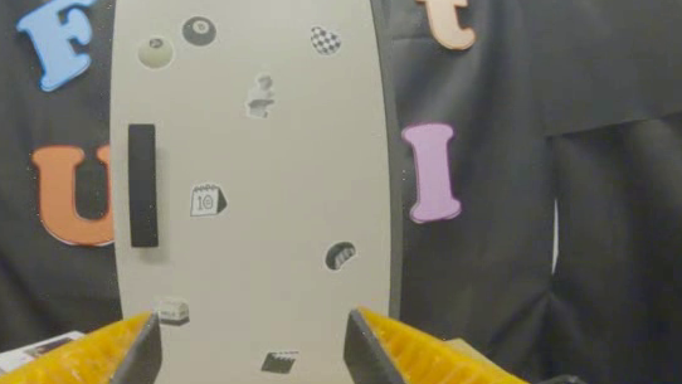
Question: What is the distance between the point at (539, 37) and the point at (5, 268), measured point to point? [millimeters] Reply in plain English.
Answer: The vector from the point at (539, 37) to the point at (5, 268) has a length of 1718 millimeters.

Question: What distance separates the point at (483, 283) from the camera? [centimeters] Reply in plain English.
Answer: In this image, the depth of the point at (483, 283) is roughly 111.2 centimeters.

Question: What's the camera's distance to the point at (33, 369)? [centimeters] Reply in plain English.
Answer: From where the picture was taken, the point at (33, 369) is about 8.6 centimeters away.

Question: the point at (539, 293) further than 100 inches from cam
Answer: No.

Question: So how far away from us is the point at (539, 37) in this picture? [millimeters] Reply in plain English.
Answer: From the lens, the point at (539, 37) is about 1028 millimeters away.

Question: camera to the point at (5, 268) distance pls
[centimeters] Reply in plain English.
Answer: Looking through the camera, the point at (5, 268) is about 80.9 centimeters away.

